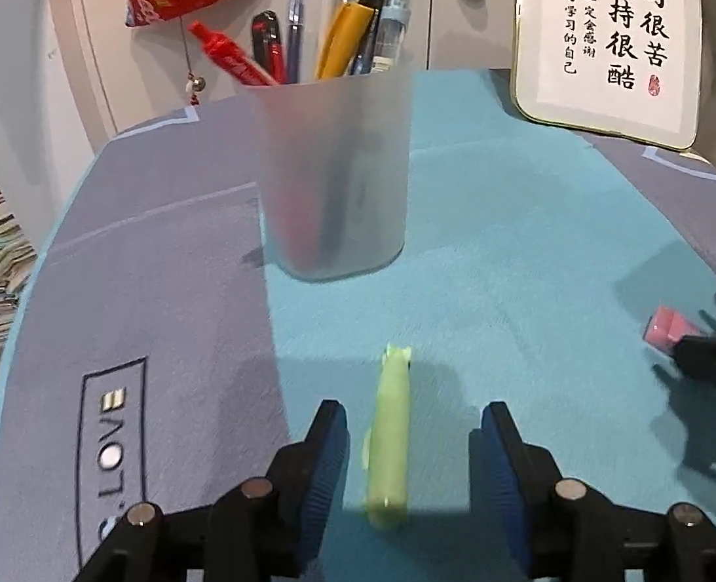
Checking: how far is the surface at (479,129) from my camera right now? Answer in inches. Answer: roughly 11.1 inches
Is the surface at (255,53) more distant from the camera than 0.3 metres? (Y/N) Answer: N
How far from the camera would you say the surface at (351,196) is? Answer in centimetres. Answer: roughly 15.6 centimetres
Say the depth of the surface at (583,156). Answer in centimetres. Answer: roughly 25.5 centimetres
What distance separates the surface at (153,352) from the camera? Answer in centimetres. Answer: roughly 16.5 centimetres
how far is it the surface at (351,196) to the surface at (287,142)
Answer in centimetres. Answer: roughly 3.5 centimetres
